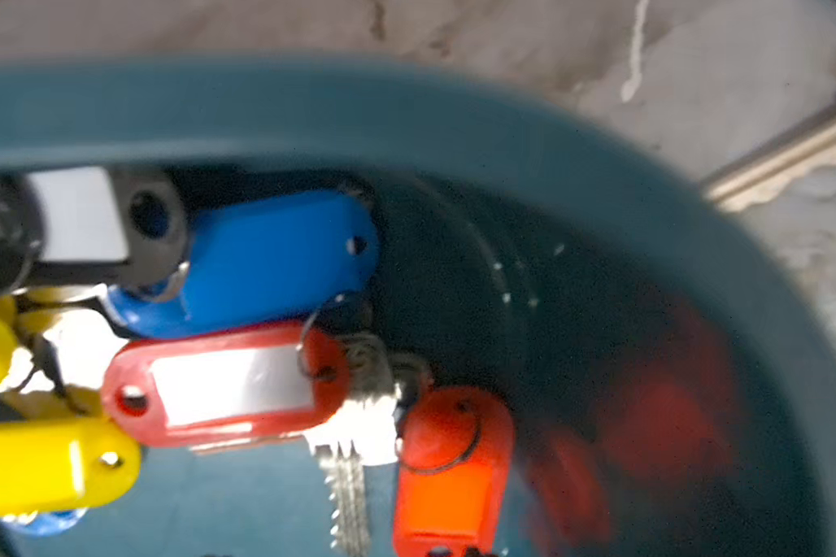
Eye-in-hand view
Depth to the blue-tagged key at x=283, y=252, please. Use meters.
0.096 m
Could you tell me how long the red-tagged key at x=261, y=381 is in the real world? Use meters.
0.048 m
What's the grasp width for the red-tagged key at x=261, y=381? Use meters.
0.020 m
